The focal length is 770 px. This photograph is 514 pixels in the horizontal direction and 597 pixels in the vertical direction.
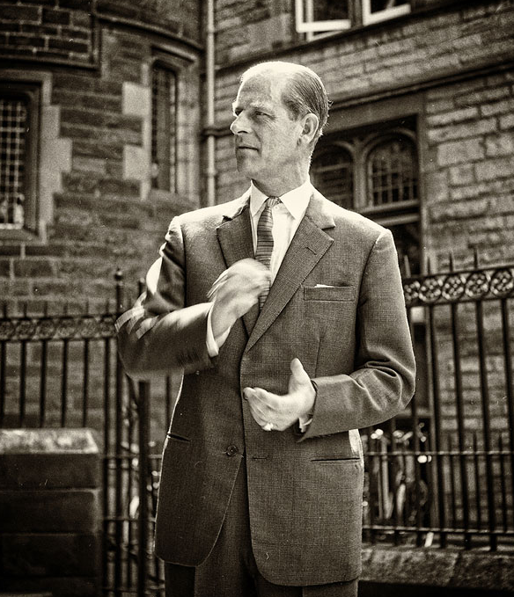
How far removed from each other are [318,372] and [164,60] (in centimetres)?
749

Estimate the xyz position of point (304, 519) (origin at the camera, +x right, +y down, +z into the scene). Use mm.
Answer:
(98, 452, 1585)

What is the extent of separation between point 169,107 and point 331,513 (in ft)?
24.9

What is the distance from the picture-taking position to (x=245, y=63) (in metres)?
8.09

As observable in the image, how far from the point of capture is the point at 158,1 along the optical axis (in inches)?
327

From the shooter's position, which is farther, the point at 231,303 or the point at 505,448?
the point at 505,448

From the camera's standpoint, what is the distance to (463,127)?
703 centimetres

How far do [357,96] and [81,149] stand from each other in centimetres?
281

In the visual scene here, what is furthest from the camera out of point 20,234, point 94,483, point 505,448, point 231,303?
point 20,234

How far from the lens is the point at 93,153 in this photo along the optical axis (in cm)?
784

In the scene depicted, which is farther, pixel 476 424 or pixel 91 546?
pixel 476 424

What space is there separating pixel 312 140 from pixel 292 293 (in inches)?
14.5

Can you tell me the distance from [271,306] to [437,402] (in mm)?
2986

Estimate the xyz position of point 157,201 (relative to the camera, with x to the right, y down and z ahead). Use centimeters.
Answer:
(-105, -102, 810)

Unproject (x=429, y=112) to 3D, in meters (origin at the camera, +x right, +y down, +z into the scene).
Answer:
(1.63, -1.75, 7.21)

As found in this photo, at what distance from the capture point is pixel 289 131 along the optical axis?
5.54 feet

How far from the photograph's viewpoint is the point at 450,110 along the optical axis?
712 cm

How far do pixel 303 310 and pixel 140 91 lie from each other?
7.06 metres

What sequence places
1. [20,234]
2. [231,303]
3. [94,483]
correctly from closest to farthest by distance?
[231,303] → [94,483] → [20,234]

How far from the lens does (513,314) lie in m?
6.48

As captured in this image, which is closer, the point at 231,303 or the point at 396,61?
the point at 231,303

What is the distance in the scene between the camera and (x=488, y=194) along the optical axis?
270 inches

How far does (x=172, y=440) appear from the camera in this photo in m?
1.68
